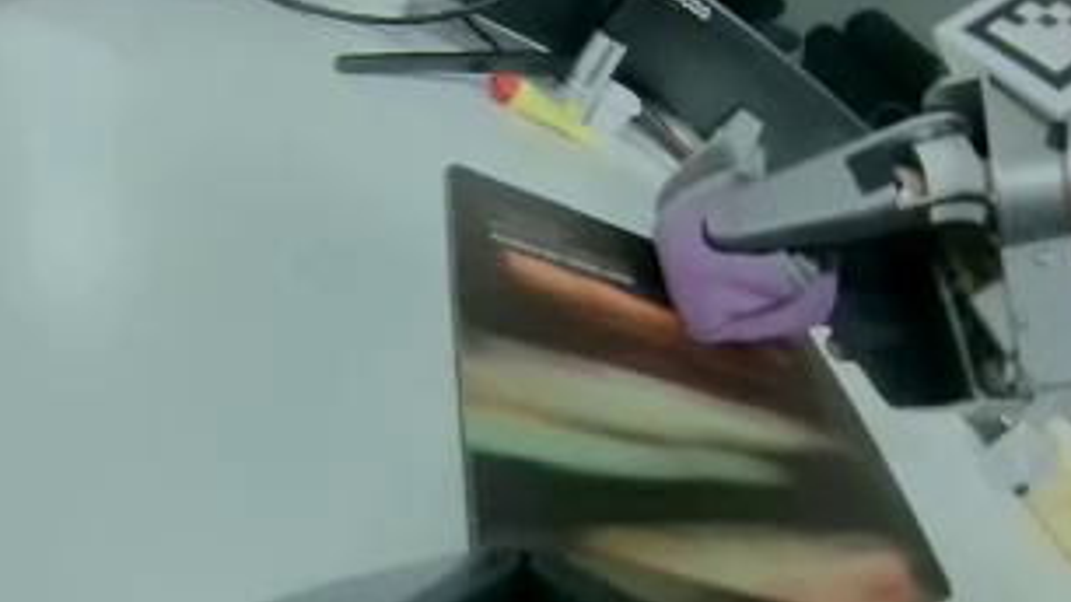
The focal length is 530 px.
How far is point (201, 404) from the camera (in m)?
0.108
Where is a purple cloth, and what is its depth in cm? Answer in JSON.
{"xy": [726, 295], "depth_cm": 21.3}
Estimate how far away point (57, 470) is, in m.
0.083
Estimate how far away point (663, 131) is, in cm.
38.0
